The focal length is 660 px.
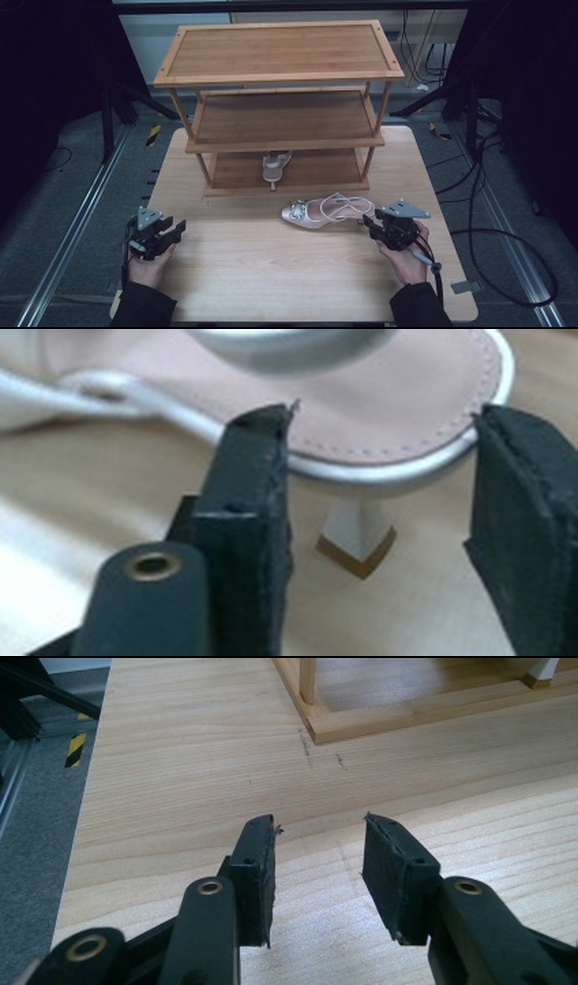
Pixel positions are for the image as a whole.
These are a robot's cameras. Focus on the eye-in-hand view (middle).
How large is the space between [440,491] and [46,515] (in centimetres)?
10.4

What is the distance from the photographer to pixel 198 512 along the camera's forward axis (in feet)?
0.25

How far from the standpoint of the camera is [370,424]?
0.375 ft

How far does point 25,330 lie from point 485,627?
0.13m

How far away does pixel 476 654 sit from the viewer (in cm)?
15.4

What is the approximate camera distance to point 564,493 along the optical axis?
0.247ft

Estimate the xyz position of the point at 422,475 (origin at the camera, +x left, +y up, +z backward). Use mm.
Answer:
(-21, 3, -101)

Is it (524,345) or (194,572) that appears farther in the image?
(524,345)

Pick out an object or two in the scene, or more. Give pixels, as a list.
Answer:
- sandal [397,357]

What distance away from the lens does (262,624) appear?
3.03 inches

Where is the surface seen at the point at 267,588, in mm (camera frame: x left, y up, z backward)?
(2, -11, -76)

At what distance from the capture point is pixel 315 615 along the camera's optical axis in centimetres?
16.1

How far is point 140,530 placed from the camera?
6.84 inches

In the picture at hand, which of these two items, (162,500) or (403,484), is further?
(162,500)

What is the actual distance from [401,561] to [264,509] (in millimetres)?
98

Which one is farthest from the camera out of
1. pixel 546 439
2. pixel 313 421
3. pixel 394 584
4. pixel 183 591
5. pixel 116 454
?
pixel 116 454

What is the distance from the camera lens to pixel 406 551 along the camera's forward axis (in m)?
0.17

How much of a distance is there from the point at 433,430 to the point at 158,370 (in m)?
0.07
